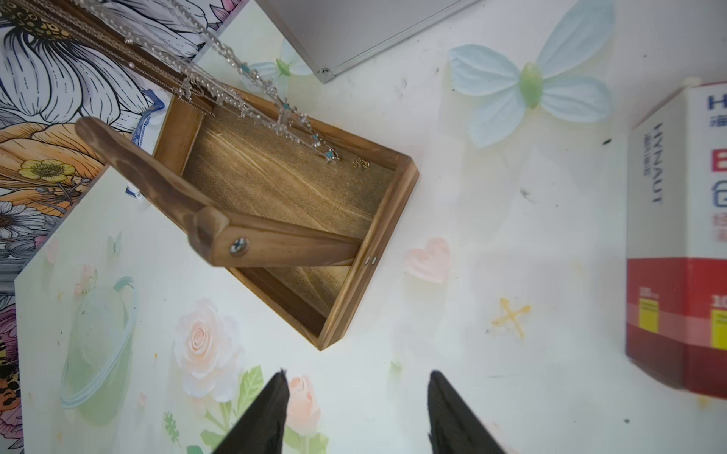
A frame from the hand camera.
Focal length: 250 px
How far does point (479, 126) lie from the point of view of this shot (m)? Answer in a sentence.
The depth of point (479, 126) is 0.197 meters.
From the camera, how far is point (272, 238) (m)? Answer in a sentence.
Point (272, 238) sits 0.104 meters from the camera.
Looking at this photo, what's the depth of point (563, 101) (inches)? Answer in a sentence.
Point (563, 101) has a depth from the camera of 6.9 inches.
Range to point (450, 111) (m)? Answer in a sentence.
Point (450, 111) is at a depth of 0.207 meters.
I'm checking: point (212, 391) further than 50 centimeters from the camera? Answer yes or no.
no
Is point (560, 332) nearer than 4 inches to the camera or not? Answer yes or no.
no
